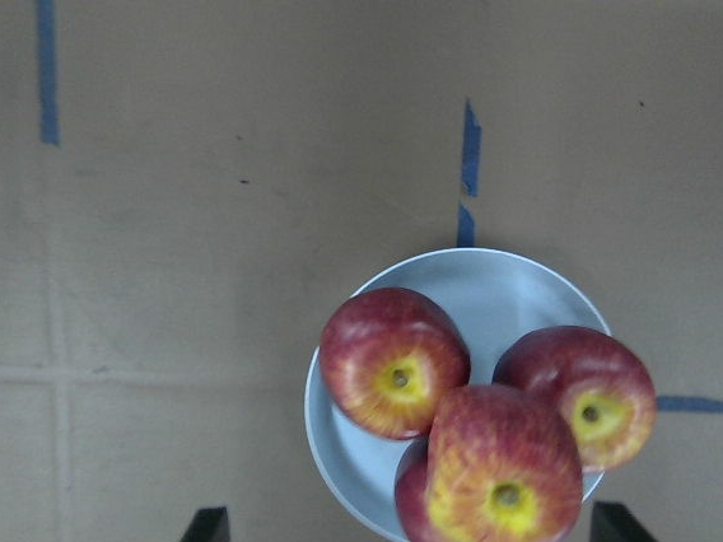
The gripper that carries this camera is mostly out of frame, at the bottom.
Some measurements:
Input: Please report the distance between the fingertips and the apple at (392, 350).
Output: 12.3cm
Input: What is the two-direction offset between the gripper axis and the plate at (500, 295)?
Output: right: 6.6cm, up: 4.5cm
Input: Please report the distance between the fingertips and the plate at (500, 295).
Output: 20.4cm
